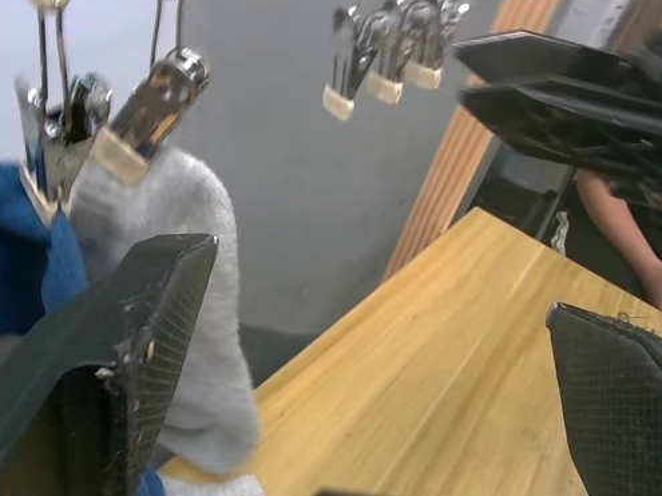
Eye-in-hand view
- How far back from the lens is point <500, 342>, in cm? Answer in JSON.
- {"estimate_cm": 46.0}
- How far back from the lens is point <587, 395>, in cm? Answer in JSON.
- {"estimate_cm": 8.5}
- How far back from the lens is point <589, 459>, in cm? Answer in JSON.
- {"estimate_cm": 8.1}
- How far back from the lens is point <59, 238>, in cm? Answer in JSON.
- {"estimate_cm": 15.5}
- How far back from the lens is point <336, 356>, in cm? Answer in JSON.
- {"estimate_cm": 42.5}
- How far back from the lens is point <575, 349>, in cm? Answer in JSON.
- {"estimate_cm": 9.1}
